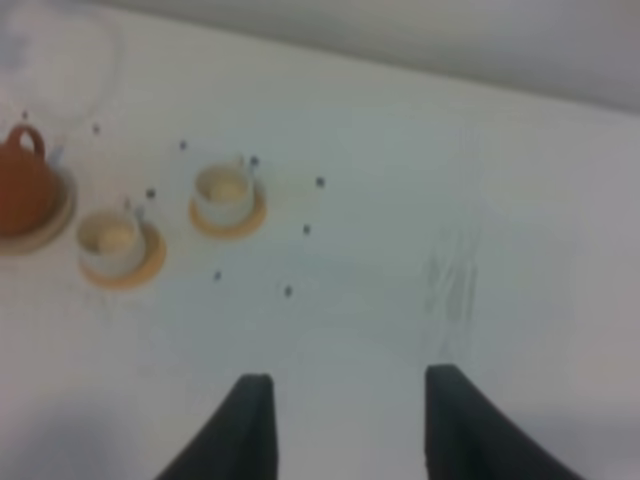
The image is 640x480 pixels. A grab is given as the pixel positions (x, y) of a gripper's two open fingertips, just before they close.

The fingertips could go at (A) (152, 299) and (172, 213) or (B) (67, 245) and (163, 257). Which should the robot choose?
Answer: B

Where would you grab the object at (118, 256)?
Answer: [[70, 267], [157, 235]]

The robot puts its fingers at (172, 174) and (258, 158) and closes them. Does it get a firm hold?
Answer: No

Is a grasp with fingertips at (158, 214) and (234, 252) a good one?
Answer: No

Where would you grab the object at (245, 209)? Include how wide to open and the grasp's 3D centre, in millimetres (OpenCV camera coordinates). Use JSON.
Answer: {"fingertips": [[183, 208], [265, 199]], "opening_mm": 74, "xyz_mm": [-83, -36, 540]}

